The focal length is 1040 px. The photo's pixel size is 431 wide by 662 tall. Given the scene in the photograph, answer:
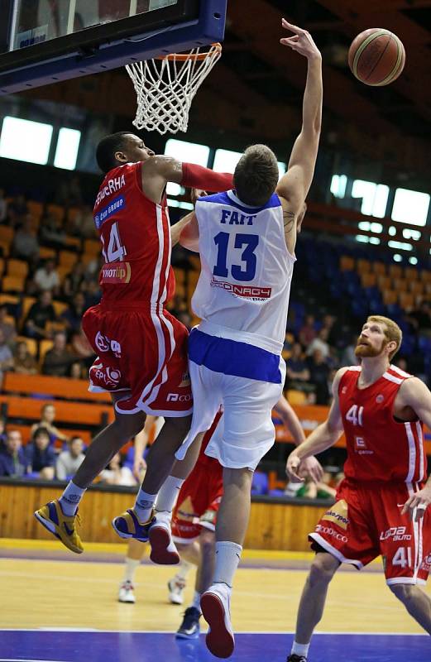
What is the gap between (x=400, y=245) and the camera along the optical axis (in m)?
23.2

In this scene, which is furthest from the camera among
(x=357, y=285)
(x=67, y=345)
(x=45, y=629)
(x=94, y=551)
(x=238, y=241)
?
(x=357, y=285)

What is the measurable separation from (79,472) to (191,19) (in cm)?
223

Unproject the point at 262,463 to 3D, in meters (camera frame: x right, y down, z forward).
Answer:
(0.59, 1.67, 13.06)

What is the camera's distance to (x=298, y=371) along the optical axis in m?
15.8

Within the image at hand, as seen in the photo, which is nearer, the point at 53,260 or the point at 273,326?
the point at 273,326

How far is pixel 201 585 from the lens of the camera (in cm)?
695

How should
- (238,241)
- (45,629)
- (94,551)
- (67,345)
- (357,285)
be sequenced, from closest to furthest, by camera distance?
(238,241)
(45,629)
(94,551)
(67,345)
(357,285)

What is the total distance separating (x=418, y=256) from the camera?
23.1 metres

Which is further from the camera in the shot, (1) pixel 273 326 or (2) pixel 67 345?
(2) pixel 67 345

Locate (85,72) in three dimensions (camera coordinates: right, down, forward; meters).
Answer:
(-0.66, -1.31, 5.27)

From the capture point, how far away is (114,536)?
1136 centimetres

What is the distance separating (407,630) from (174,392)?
4.11 metres

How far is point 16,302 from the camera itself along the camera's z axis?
14.6 metres

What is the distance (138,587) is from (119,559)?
1.64 m

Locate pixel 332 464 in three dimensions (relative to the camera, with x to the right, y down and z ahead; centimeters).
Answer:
(161, 184, 1430)

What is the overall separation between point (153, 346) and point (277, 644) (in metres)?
3.02

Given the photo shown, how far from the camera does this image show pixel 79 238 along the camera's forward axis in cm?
1766

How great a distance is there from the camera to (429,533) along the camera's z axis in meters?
6.00

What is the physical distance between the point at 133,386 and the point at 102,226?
0.80 meters

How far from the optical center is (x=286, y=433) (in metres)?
13.9

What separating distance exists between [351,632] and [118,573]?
115 inches

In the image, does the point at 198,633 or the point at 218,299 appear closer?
the point at 218,299
